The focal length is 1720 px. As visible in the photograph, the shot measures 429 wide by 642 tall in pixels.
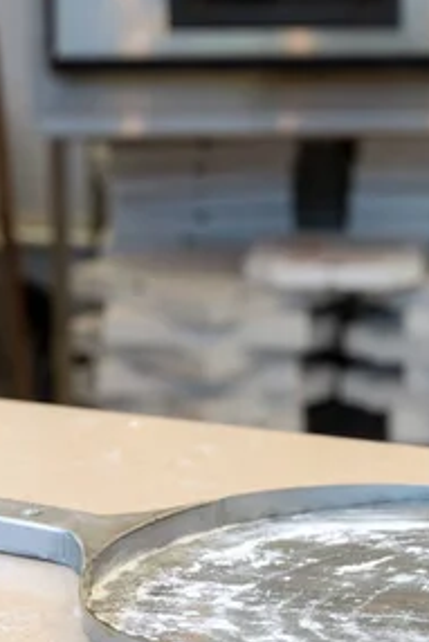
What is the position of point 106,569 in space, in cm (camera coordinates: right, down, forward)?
(-5, 11, 77)

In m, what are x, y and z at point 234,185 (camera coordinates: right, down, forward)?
(0.04, -0.25, 3.19)

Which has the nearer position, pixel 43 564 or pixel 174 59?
pixel 43 564

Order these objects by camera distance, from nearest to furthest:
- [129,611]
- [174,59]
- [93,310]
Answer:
[129,611] → [174,59] → [93,310]

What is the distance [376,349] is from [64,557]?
2266 millimetres

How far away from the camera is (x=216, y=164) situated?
3191mm

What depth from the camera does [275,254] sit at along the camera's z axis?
9.97ft

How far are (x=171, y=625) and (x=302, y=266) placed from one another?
7.51 feet

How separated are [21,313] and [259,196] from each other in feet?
1.72

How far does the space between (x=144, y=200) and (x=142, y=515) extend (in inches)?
94.2

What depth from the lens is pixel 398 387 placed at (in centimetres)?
305

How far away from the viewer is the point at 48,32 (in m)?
2.97

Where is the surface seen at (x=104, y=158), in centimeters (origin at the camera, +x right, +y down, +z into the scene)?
(-21, -32, 336)

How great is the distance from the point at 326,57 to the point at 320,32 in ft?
0.15

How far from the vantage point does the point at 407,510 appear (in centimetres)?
84

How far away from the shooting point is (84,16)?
2.96m

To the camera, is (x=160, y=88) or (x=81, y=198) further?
(x=81, y=198)

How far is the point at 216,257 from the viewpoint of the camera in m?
3.17

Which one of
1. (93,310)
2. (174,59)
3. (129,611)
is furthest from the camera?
(93,310)

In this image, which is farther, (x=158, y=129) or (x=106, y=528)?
(x=158, y=129)

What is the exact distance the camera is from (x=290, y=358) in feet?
10.1

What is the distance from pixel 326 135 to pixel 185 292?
1.22ft

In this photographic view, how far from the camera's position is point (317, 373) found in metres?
3.11
